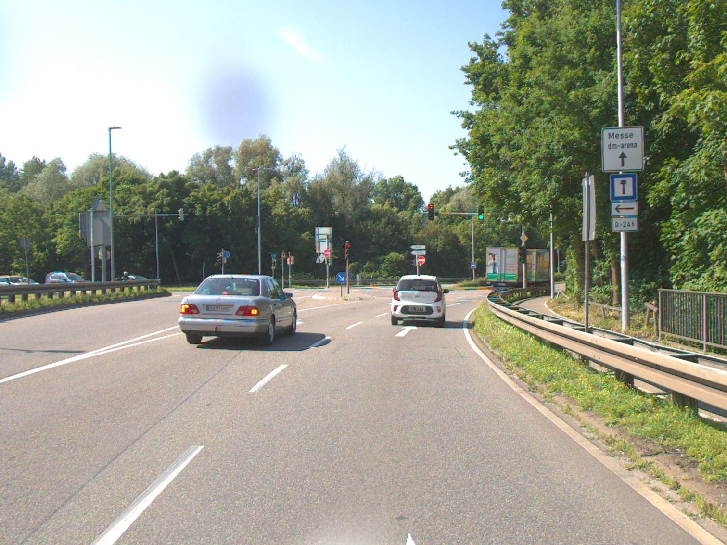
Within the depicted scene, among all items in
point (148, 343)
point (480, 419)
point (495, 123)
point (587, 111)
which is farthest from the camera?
point (495, 123)

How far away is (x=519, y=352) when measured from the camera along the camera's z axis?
13740mm

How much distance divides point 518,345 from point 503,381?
3484mm

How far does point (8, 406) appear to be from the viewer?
9.05 m

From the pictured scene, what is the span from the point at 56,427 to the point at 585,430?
5.34 meters

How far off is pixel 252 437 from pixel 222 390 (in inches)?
118

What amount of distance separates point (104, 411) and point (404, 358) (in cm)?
700

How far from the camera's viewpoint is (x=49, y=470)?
20.1 feet

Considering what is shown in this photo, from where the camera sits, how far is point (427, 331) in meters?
22.7

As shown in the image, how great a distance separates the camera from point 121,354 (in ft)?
48.1

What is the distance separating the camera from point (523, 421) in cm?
841

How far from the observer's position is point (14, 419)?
818cm

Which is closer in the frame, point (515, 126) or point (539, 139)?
point (539, 139)

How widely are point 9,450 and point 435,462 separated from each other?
366cm

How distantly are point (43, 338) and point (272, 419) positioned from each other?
1082cm

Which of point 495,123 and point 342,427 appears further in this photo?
point 495,123

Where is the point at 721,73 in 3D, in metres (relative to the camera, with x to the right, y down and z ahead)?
(5.52, -2.92, 11.86)

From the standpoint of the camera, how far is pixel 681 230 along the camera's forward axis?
1772cm

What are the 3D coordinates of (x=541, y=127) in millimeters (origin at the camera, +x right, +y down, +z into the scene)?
(5354, -4148, 23218)

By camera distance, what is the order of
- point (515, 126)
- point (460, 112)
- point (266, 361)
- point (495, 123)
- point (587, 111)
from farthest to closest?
point (460, 112) > point (495, 123) > point (515, 126) > point (587, 111) > point (266, 361)

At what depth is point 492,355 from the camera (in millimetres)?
15676

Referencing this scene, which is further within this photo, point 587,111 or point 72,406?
point 587,111

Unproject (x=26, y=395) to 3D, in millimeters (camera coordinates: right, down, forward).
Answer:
(-4230, 1475, 9823)
